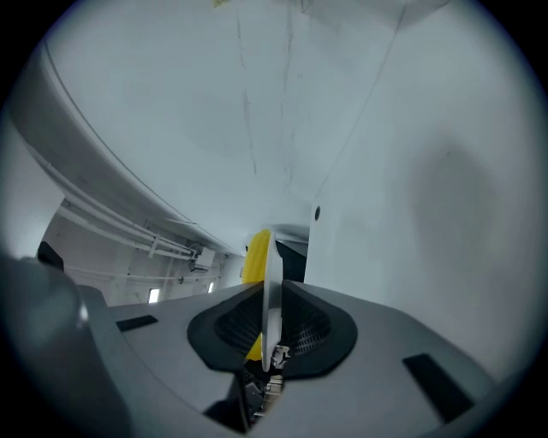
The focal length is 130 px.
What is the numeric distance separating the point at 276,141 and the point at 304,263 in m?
1.00

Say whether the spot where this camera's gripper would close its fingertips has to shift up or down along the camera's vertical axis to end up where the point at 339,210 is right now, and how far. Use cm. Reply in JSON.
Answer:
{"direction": "up", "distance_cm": 7.4}

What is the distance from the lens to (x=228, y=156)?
0.50m

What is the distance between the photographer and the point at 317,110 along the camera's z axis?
28.7cm

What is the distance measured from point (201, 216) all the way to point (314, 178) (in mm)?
1341

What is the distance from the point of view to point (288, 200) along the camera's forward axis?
29.22 inches

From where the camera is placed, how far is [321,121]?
0.31 meters

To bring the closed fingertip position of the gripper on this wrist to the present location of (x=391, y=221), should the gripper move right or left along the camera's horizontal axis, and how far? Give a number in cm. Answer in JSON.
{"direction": "right", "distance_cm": 17.6}

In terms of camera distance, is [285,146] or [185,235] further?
[185,235]

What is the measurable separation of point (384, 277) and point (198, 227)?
91.67 inches

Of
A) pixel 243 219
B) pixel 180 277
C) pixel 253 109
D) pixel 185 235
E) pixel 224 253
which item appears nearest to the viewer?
pixel 253 109

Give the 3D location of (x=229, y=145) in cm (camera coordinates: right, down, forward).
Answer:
(-18.2, -28.3, 44.8)

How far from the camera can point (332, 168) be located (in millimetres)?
451

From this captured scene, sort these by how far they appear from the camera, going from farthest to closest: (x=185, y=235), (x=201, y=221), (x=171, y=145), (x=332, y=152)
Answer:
(x=185, y=235), (x=201, y=221), (x=171, y=145), (x=332, y=152)

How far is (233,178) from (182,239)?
11.478ft

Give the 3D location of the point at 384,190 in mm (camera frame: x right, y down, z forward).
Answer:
(180, -47, 180)

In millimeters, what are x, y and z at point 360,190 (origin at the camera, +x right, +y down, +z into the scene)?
(186, -62, 258)

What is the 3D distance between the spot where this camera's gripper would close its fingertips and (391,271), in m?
0.17

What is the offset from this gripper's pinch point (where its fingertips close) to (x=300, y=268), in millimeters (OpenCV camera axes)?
(229, 426, 1076)

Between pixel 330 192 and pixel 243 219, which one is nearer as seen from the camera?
pixel 330 192

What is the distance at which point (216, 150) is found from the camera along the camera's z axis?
48.4 cm

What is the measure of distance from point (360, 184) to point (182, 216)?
1.92 m

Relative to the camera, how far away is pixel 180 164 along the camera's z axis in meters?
0.59

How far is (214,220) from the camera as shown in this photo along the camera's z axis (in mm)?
1398

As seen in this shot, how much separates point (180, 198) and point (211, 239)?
2004 millimetres

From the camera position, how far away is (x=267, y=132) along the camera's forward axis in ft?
1.25
